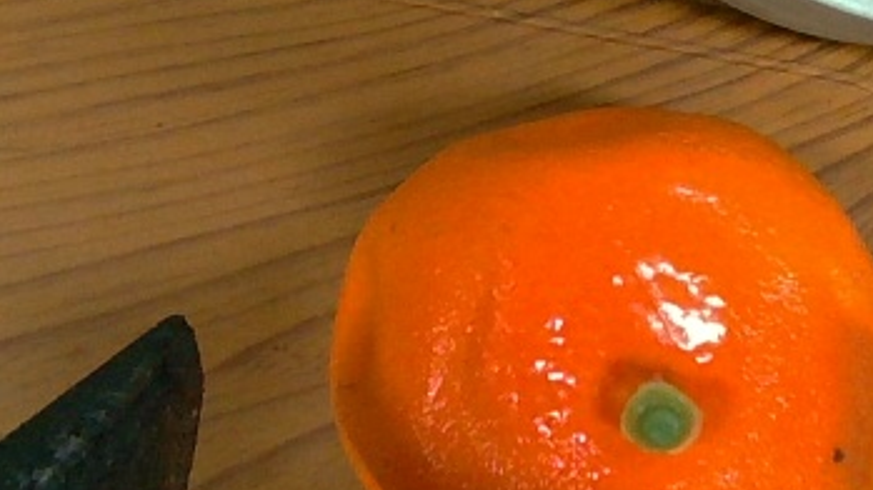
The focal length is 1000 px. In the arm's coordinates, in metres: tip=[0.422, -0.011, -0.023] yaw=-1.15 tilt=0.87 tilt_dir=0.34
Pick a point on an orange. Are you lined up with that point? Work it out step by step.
Orange: pixel (624, 373)
Going straight down, the gripper lands at: (598, 391)
Offset right in the picture ≈ 0.003 m
Offset up in the picture ≈ 0.002 m
Picture right, in the arm's axes = (cos(yaw), sin(yaw)) = (cos(-1.15), sin(-1.15)) = (0.408, -0.913)
Picture up, in the arm's axes = (-sin(yaw), cos(yaw)) = (0.913, 0.408)
Move = offset right · picture right + offset up · picture up = 0.003 · (0.408, -0.913) + 0.002 · (0.913, 0.408) = (0.003, -0.002) m
Target = tip + move = (0.422, -0.011) + (0.003, -0.002) = (0.425, -0.013) m
Distance to move = √(0.003² + (-0.002)²) = 0.004 m
Lined up (within 0.02 m)? 0.004 < 0.02, so yes
